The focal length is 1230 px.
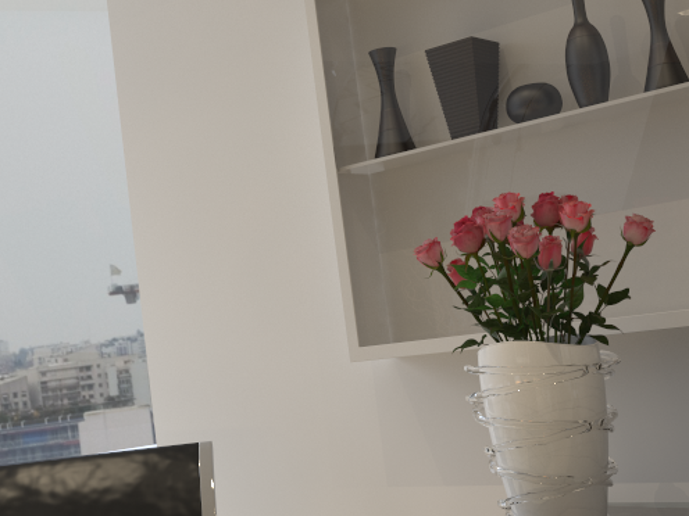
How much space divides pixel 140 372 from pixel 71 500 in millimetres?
3643

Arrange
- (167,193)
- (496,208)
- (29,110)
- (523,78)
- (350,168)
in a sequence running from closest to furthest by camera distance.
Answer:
(496,208)
(523,78)
(350,168)
(167,193)
(29,110)

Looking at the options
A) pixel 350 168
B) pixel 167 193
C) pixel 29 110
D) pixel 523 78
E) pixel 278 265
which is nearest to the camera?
pixel 523 78

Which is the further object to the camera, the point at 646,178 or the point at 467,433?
the point at 467,433

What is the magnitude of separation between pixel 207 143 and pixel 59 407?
3.28 m

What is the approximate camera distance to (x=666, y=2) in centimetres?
246

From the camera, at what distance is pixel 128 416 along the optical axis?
21.8ft

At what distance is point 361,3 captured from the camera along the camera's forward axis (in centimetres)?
291

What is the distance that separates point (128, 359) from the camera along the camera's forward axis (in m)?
6.57

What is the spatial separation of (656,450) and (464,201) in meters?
0.66

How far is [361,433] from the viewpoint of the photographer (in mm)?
3150

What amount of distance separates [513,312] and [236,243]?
1.27 m

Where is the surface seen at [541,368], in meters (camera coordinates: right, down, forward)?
(0.34, 0.19, 2.17)

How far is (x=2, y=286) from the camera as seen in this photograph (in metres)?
6.04

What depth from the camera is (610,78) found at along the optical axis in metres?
2.54

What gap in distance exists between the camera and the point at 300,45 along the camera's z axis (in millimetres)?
3247

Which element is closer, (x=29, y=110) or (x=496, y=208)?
(x=496, y=208)

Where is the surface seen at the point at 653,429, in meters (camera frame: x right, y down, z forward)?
(0.64, 0.36, 2.68)

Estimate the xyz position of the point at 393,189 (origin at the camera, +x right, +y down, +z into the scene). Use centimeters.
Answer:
(11, -16, 287)

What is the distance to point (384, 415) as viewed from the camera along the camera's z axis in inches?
122

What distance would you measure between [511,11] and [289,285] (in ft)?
3.26

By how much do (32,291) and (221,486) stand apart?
3.00m

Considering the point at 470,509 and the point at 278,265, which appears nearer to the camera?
the point at 470,509
